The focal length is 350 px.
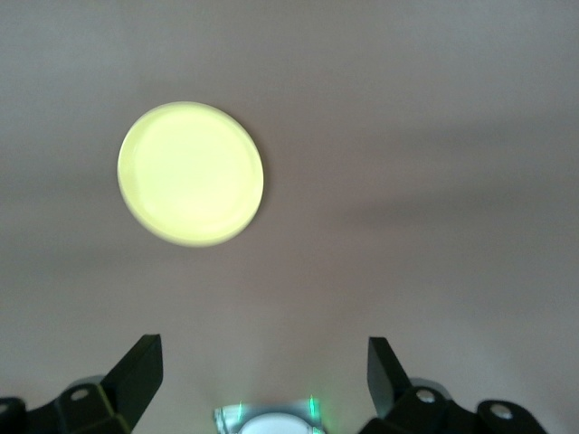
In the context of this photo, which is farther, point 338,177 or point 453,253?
point 453,253

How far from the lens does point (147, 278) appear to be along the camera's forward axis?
52.0 cm

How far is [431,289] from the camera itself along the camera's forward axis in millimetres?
539

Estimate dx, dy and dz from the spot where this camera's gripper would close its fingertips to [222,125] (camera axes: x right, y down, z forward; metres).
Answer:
(-0.075, -0.174, 0.265)

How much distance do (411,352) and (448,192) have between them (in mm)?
284

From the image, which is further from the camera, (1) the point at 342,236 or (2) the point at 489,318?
(2) the point at 489,318

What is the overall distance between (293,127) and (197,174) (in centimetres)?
13.8

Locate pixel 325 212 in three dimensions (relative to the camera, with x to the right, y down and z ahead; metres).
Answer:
(0.046, -0.008, 0.485)

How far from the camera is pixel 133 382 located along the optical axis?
122mm

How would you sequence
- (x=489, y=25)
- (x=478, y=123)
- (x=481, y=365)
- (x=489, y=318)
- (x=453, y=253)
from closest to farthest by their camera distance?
1. (x=489, y=25)
2. (x=478, y=123)
3. (x=453, y=253)
4. (x=489, y=318)
5. (x=481, y=365)

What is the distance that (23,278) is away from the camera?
0.51 meters

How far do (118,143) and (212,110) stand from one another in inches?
5.18

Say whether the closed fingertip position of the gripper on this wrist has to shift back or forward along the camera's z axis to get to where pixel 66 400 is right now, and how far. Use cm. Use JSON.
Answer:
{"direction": "back", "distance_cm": 6.1}

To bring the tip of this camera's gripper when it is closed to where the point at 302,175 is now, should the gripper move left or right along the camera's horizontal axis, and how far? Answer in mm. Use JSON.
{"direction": "right", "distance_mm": 25}

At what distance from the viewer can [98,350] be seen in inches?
22.45

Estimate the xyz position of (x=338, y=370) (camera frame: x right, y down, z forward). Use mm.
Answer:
(81, 261, 600)

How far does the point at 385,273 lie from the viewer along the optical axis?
526 mm

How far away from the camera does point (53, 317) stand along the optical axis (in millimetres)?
543

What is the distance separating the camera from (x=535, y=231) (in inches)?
19.84

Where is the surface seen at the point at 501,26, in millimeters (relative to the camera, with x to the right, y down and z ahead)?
(243, -222, 401)

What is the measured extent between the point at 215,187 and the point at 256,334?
0.831 ft

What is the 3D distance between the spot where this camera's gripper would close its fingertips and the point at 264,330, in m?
0.42

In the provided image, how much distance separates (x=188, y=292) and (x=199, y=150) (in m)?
0.22

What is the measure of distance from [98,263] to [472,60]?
0.57 meters

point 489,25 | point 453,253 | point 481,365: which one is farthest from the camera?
point 481,365

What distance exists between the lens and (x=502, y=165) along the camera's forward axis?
1.525 feet

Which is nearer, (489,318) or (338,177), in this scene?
(338,177)
